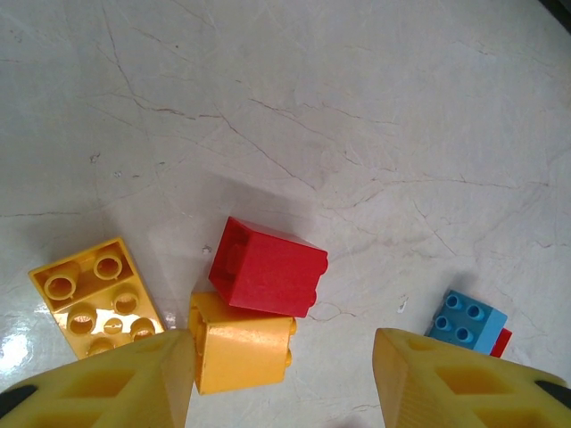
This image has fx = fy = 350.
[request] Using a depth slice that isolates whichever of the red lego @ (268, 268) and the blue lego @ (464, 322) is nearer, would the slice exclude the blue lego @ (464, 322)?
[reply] Yes.
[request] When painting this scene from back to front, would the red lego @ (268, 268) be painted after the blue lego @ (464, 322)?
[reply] Yes.
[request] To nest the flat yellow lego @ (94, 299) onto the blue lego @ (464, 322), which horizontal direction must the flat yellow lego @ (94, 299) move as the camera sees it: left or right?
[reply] Right.
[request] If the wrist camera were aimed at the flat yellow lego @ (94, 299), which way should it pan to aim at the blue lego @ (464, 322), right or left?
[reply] Right.
